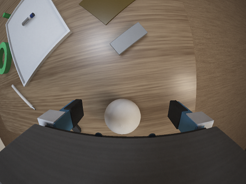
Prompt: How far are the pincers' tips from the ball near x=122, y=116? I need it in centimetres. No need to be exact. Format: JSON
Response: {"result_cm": 4}

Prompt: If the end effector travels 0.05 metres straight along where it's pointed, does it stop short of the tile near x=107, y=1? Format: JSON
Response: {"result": true}

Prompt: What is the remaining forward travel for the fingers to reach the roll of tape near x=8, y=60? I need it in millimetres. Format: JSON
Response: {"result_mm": 73}

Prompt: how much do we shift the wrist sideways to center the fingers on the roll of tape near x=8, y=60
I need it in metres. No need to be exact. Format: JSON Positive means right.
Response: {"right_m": -0.38}

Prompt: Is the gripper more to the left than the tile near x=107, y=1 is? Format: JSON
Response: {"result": false}

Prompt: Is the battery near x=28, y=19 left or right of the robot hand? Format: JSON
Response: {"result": "left"}

